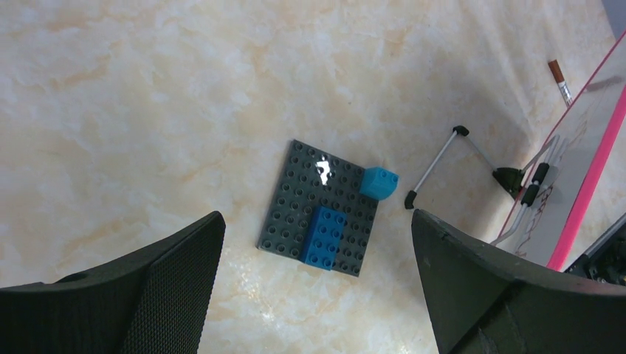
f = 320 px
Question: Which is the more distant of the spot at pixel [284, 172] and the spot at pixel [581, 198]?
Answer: the spot at pixel [284, 172]

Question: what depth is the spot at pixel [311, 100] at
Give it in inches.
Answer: 15.1 inches

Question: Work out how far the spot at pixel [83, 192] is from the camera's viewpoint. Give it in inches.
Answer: 11.4 inches

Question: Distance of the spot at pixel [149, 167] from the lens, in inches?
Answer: 12.3 inches

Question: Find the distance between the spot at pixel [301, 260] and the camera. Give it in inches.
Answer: 13.6 inches

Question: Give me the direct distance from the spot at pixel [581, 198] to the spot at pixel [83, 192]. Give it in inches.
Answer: 15.3 inches

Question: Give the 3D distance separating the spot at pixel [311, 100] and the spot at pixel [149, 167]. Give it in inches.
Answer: 7.6 inches

